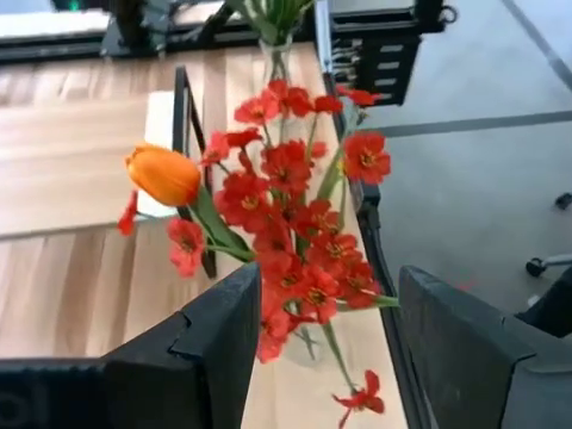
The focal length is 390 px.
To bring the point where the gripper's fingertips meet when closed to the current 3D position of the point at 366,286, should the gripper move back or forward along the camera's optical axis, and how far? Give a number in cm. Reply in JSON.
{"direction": "forward", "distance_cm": 13.4}

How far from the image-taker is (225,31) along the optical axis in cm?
80.4

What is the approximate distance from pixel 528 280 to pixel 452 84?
1.082 m

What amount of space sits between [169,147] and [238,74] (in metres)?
0.370

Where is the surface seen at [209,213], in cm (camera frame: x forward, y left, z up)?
(25.1, 4.9, 0.0)

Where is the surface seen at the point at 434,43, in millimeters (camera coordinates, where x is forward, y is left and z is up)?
(2137, -837, 963)

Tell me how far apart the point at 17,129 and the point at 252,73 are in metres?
0.420

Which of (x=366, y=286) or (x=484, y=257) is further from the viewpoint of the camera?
(x=484, y=257)

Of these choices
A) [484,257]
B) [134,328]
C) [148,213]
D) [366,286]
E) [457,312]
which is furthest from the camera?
[484,257]

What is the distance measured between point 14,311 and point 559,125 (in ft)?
7.019

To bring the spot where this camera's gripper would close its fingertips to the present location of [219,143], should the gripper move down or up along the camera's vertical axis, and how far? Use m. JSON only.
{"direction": "up", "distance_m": 0.066}

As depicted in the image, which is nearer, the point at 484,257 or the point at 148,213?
the point at 148,213

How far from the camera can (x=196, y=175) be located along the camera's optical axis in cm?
23.5

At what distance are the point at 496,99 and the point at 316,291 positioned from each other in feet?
6.678

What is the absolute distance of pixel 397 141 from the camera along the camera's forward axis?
173.7 centimetres

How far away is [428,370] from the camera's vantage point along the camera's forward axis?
8.6 cm

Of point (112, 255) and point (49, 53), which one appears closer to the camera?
point (112, 255)

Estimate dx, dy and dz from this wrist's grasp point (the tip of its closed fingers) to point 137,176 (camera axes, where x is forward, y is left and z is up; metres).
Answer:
(0.113, 0.098, 0.041)

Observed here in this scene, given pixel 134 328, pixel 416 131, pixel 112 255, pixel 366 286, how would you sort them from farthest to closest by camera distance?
1. pixel 416 131
2. pixel 112 255
3. pixel 134 328
4. pixel 366 286

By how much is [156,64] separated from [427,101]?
148.0 cm

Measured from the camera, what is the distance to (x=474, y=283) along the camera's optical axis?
1.364 meters

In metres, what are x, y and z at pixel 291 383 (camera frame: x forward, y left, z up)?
(0.433, -0.006, -0.190)

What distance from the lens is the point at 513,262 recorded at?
4.585ft

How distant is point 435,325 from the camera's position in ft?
0.268

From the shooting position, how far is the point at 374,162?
23.7cm

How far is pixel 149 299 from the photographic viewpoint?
0.496 meters

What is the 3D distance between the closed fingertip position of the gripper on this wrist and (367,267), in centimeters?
14.1
